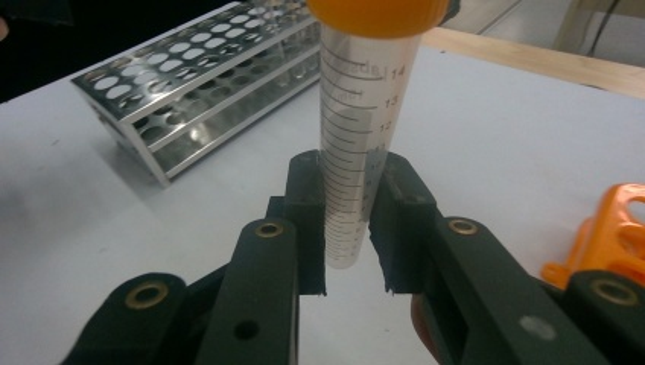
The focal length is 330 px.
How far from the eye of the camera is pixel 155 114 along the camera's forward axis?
267mm

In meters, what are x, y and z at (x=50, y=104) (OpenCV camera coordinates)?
(-0.333, -0.096, 0.403)

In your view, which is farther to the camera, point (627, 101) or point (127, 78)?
point (627, 101)

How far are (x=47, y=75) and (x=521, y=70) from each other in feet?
2.045

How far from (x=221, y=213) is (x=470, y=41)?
39.6 cm

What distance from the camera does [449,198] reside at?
24.3cm

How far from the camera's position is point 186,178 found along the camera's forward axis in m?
0.288

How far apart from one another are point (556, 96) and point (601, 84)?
0.285 ft

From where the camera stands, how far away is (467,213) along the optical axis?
0.761ft

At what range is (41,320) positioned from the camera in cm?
21.3

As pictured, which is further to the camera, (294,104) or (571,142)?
(294,104)

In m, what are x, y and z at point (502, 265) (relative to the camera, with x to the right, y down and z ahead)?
(0.034, 0.015, 0.061)

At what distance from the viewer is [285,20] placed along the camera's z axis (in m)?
0.317

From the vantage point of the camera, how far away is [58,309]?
0.217 m

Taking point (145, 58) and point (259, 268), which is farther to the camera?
point (145, 58)

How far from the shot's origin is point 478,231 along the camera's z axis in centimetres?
7.2

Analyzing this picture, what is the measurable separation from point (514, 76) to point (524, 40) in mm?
1796

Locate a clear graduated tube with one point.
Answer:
(358, 152)
